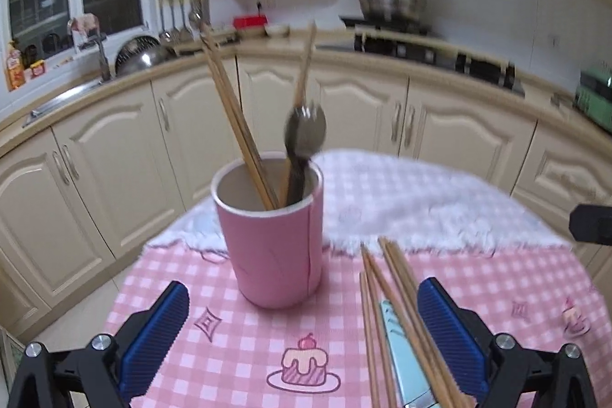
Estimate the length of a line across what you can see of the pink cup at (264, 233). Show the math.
Real size ≈ 7.2 cm
Edge pixels: (223, 233), (322, 235)
Size in the image = √((322 - 223)² + (235 - 233)²) = 99 px
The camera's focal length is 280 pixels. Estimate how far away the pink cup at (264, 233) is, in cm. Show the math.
Distance = focal length · real size / size in the image = 280 · 7.2 / 99 = 20.4 cm
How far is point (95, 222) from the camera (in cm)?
91.2
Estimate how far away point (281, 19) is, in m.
1.517
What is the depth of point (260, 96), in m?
1.183
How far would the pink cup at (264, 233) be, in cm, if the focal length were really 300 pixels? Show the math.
Distance = focal length · real size / size in the image = 300 · 7.2 / 99 = 21.8 cm
